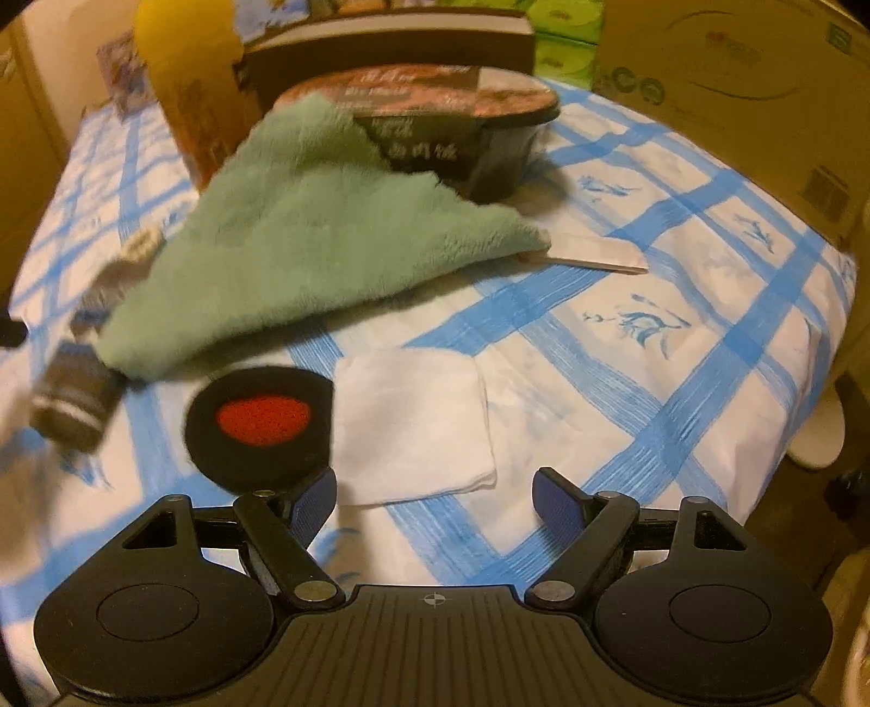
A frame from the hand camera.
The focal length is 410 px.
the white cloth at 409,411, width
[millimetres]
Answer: I'd put it at 74 mm.
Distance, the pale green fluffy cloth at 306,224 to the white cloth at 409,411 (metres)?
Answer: That's roughly 0.128 m.
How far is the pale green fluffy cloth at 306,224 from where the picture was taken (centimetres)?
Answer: Close to 22.2 cm.
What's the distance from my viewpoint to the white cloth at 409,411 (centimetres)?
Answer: Approximately 19.5 cm.
